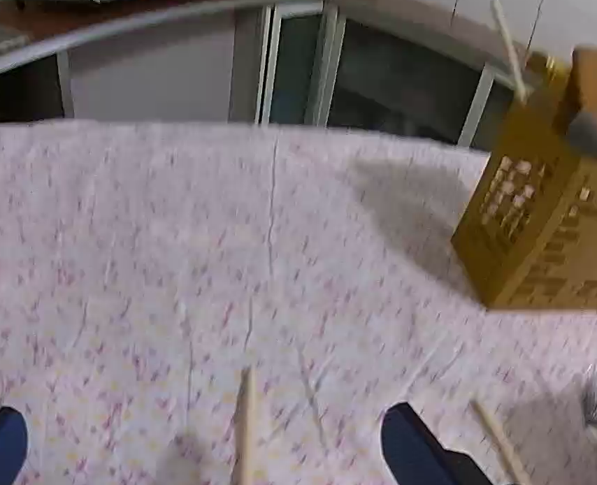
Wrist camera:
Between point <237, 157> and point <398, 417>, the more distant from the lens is point <237, 157>.
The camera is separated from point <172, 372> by 0.197 m.
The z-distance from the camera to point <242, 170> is 0.338 m.
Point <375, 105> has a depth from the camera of 1.382 m.
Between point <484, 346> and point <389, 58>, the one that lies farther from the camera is point <389, 58>.
